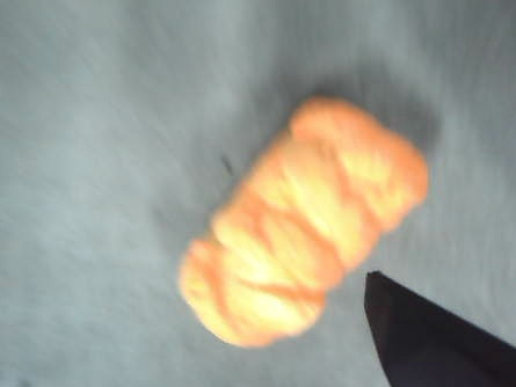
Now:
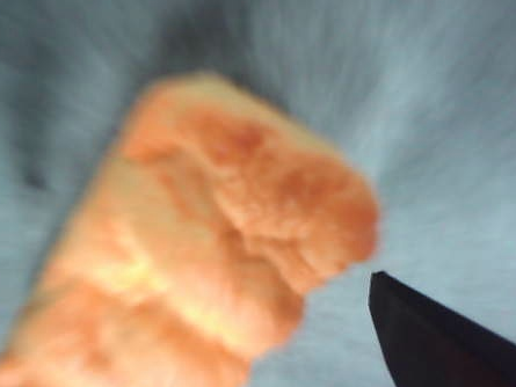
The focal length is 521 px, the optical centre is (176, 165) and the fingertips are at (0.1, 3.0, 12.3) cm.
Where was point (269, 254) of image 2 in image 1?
[364, 191]
